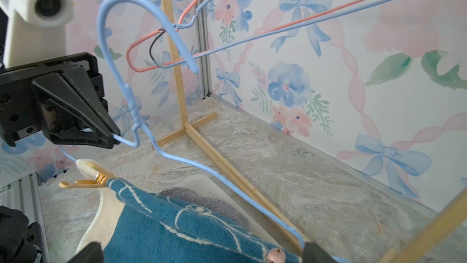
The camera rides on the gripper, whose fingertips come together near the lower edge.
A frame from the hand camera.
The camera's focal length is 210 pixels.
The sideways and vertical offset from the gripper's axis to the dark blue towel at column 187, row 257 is 2.5 cm to the left and 17.6 cm down.
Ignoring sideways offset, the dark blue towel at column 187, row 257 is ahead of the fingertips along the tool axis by 12.0 cm.
